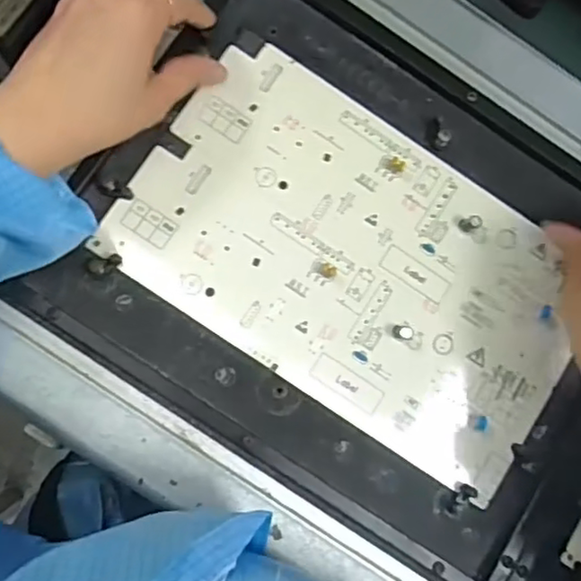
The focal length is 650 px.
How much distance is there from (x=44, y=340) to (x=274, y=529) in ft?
0.569

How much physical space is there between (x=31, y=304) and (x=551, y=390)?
324 millimetres

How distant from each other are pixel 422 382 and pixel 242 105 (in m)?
0.208

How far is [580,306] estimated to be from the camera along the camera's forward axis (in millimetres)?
350

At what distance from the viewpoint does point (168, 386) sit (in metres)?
0.388

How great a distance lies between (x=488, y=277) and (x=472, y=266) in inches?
0.50

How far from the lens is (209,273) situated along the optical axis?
398 millimetres

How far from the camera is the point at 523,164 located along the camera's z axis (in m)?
0.449

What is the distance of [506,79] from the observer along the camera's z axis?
440 mm

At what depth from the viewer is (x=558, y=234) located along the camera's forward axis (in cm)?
39.4

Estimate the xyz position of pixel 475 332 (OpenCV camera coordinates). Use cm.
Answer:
(11.7, 2.7, 41.1)

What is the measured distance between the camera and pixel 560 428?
40.6 centimetres

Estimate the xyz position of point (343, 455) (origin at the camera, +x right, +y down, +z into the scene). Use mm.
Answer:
(32, 100, 392)

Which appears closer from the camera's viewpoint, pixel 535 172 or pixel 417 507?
pixel 417 507

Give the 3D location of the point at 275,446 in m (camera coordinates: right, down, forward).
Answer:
(-0.009, 0.094, 0.389)

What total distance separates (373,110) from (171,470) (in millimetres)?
257

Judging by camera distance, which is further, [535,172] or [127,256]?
[535,172]

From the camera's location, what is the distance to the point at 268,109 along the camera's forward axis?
41.2 cm

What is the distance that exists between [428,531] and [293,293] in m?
0.167

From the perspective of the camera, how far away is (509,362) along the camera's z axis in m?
0.413
